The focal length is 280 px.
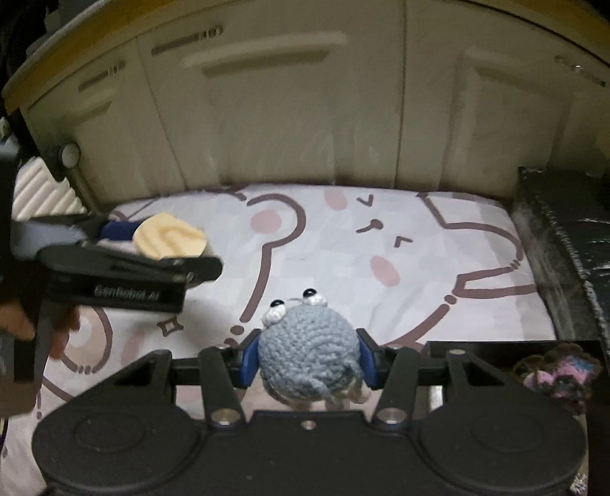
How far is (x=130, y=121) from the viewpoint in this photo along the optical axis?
1.141 feet

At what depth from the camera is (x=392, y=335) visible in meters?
0.257

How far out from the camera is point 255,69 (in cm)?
29.0

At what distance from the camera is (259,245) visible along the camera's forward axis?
35.3 cm

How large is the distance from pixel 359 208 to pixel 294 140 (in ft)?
0.432

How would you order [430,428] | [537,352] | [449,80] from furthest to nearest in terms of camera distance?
[449,80] → [537,352] → [430,428]

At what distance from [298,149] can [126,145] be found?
306 mm

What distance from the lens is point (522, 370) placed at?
0.168 m

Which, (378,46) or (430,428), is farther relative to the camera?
(378,46)

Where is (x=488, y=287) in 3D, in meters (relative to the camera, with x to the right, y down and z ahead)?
(0.204, 0.028, 0.281)

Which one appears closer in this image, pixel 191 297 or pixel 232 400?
pixel 232 400

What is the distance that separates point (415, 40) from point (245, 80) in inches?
8.60

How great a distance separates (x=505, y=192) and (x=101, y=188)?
2.491ft

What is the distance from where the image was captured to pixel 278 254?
0.341 metres

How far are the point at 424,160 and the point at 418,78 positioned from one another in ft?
0.406

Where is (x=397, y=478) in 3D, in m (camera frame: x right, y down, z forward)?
(0.015, 0.038, 0.038)

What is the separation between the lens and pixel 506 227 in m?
0.343

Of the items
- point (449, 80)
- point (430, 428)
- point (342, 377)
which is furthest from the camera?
point (449, 80)

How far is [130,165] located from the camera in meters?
0.417

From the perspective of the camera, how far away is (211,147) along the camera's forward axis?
389mm

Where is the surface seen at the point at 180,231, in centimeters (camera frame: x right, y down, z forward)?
(-10.2, -2.5, 20.4)

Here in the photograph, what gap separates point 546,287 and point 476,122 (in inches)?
9.17

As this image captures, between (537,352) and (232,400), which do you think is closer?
(232,400)
